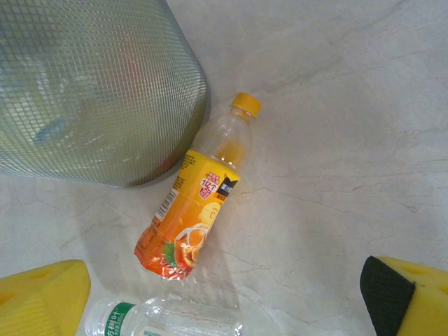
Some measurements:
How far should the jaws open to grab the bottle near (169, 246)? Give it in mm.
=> 56 mm
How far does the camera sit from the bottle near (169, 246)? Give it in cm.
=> 26.3 cm
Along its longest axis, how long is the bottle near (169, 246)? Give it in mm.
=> 203 mm
